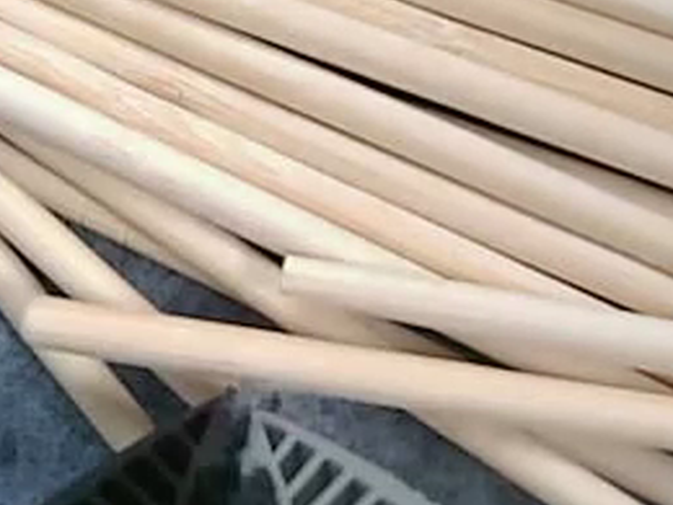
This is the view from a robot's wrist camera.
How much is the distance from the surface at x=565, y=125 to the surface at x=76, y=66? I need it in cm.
5cm
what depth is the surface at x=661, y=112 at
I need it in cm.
13cm
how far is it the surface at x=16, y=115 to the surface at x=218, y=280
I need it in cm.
3cm
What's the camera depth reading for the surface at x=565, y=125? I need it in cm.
13cm
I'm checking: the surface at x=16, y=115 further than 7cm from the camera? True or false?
true
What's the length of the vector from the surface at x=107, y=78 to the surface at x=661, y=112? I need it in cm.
6cm
